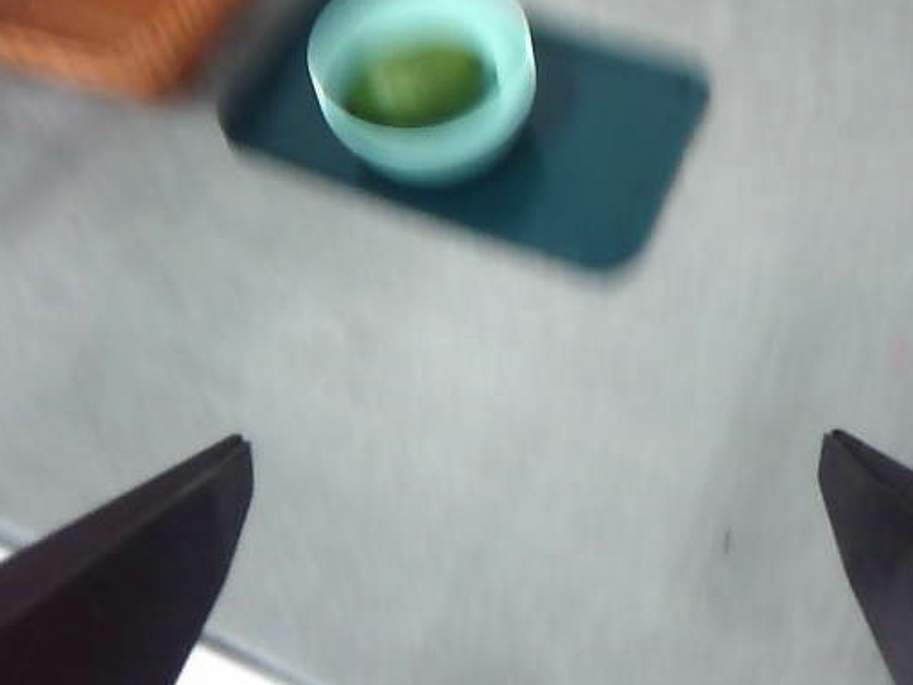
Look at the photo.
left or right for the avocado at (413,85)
My answer: left.
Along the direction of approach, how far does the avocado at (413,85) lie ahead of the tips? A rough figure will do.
The avocado at (413,85) is 335 mm ahead.
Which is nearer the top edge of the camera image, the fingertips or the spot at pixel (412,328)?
The spot at pixel (412,328) is nearer the top of the camera image than the fingertips.
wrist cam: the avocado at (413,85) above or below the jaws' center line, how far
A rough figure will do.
Target offset 5 mm up.
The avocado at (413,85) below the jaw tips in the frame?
No.
